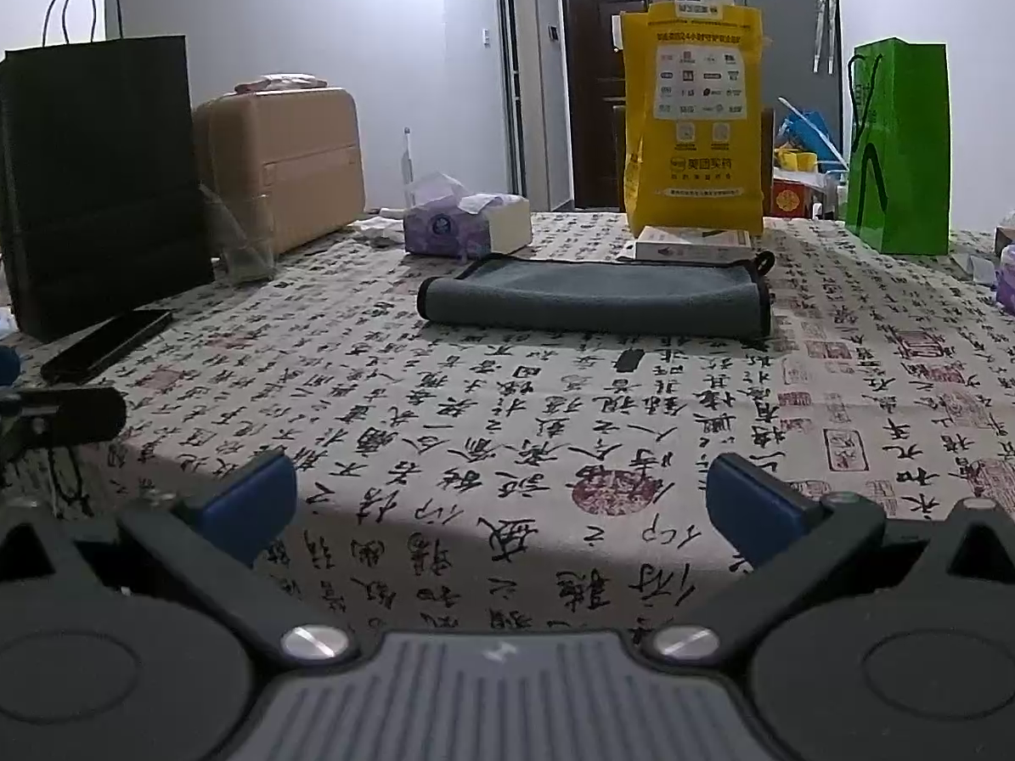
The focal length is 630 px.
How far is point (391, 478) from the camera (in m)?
0.320
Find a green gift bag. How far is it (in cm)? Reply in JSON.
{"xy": [900, 85], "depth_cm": 61.3}
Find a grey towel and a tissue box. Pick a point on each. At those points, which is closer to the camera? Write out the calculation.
Grey towel: pixel (499, 291), depth ~ 52.1 cm
Tissue box: pixel (470, 227), depth ~ 73.8 cm
Depths: 52.1 < 73.8
Closer: grey towel
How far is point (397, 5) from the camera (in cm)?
299.8
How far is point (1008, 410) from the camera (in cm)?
30.7
